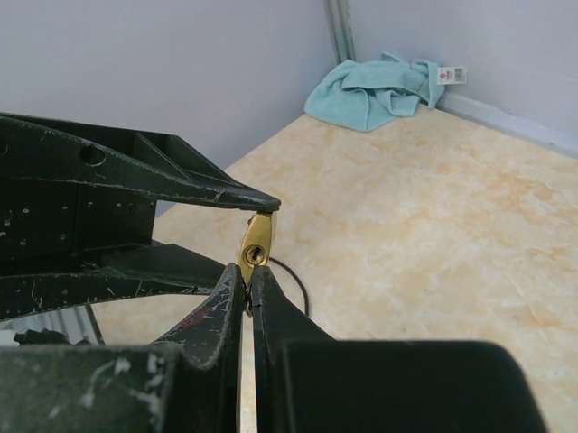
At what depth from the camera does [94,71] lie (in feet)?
1.992

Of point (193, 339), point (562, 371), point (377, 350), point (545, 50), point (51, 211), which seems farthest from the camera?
point (545, 50)

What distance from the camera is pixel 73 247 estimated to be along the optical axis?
0.179 metres

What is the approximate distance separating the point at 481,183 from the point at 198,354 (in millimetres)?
614

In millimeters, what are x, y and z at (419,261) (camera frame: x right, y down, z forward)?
(175, 61, 539)

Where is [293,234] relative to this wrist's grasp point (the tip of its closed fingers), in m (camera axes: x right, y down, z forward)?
(0.019, 0.007, 0.483)

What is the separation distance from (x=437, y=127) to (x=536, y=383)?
44.2 centimetres

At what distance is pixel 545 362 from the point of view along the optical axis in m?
0.422

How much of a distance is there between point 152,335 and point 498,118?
66.3cm

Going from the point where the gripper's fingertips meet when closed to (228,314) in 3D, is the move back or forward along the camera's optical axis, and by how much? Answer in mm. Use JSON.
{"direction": "back", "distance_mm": 54}

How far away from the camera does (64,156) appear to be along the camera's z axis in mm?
144

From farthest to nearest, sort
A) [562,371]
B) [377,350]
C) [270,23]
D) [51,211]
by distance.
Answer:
[270,23] → [562,371] → [51,211] → [377,350]

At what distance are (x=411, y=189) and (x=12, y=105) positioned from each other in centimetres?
62.6

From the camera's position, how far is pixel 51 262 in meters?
0.164

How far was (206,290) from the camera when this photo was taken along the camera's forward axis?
0.177 meters

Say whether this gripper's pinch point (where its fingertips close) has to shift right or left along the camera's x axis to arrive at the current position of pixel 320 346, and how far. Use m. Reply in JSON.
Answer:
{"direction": "right", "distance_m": 0.017}

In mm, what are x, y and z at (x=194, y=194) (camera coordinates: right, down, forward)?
(-40, -9, 163)

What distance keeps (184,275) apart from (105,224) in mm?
52

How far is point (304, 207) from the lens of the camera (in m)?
0.663

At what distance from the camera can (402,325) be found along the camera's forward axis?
0.487 meters

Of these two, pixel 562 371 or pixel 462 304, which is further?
pixel 462 304

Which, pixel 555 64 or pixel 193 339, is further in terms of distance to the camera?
pixel 555 64

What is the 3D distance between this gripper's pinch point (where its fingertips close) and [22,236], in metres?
0.100

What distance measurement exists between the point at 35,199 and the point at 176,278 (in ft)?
0.224

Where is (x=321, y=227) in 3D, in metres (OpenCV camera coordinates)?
(0.049, 0.018, 0.624)

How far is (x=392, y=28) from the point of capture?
0.761 metres

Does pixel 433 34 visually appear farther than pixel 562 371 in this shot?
Yes
